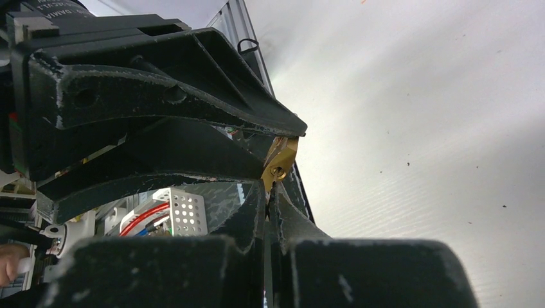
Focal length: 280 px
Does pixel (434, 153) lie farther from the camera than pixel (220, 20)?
No
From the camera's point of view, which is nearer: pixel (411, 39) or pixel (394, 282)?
Pixel (394, 282)
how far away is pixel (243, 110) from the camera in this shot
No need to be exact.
14 centimetres
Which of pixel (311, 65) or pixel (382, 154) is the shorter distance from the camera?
Pixel (382, 154)
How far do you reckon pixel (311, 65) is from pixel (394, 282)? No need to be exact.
47 centimetres
